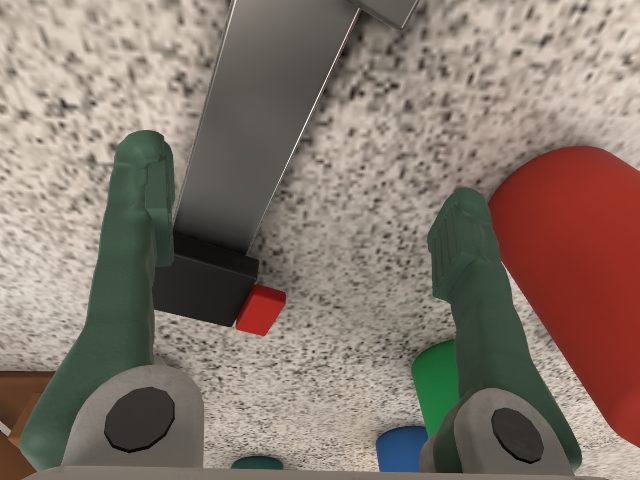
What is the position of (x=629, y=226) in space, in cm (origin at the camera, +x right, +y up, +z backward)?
(11.9, 0.5, -13.3)

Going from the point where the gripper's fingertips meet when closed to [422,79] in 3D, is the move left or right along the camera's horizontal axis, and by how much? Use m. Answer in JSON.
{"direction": "right", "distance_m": 0.049}

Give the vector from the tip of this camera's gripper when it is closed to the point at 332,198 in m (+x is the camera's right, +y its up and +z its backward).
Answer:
(0.010, 0.005, -0.062)

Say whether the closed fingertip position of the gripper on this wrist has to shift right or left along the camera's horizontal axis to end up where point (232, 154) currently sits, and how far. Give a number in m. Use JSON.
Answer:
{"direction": "left", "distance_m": 0.039}

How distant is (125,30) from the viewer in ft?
0.462

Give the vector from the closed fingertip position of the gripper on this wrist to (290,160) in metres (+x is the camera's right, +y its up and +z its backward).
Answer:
(-0.012, 0.020, -0.034)

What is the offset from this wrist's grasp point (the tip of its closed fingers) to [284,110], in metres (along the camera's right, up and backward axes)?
(-0.013, 0.039, -0.018)

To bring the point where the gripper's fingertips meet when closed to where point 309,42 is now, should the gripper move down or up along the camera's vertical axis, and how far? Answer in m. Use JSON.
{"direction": "up", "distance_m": 0.059}

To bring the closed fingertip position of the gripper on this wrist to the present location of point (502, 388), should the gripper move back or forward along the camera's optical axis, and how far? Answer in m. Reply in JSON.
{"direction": "back", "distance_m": 0.061}

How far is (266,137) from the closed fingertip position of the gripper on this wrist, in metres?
0.044

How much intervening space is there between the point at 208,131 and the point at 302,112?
43mm

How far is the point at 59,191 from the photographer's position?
0.611 ft

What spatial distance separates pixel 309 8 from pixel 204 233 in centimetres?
12.1

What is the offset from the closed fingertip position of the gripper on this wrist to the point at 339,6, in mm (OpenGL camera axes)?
(10, 69, 6)

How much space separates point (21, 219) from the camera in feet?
0.644

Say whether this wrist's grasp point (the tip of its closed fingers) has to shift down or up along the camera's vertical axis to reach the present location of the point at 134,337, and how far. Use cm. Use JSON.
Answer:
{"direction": "down", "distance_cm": 3.6}

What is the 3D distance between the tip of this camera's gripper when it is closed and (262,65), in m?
0.057

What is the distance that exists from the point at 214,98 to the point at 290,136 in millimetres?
36

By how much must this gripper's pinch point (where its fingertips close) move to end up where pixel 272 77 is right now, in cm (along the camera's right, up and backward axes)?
(-1.7, 4.9, -0.9)

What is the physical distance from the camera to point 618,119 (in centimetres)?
17.5
